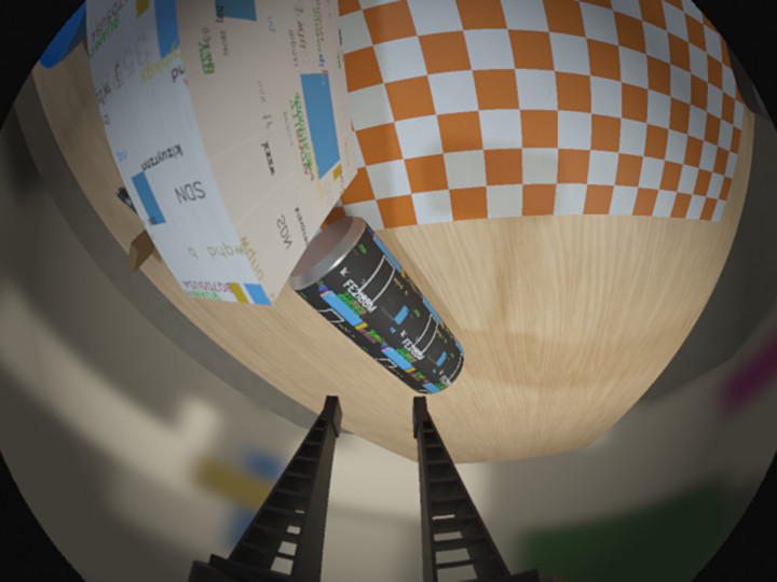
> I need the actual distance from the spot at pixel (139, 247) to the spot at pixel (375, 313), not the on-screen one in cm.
21.6
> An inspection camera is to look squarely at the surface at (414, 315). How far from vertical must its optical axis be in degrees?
66
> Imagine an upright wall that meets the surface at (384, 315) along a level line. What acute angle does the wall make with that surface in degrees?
51
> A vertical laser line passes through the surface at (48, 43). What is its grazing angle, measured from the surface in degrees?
29
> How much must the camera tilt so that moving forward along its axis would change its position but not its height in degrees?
44
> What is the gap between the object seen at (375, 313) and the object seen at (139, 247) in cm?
16.1
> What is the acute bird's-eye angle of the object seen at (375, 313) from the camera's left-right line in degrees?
56
